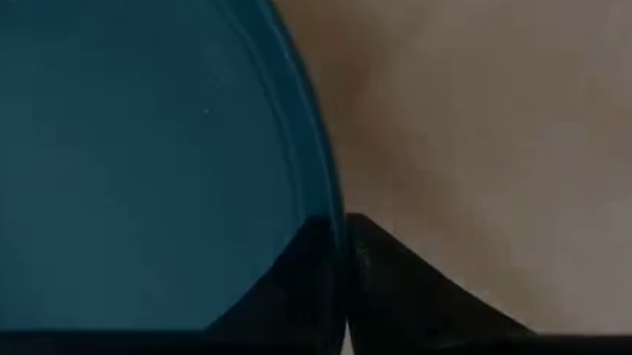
Query: Give the depth of the spot at (x=9, y=136) relative to the camera.
Result: 15.0 cm
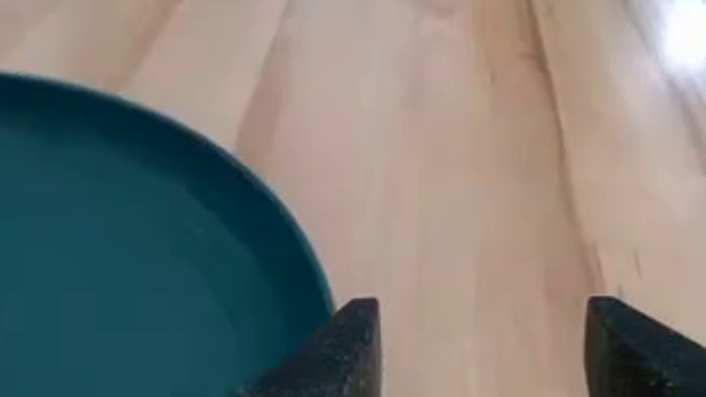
Query: Give the depth of the spot at (x=697, y=63) relative to the camera.
Result: 42.5 cm
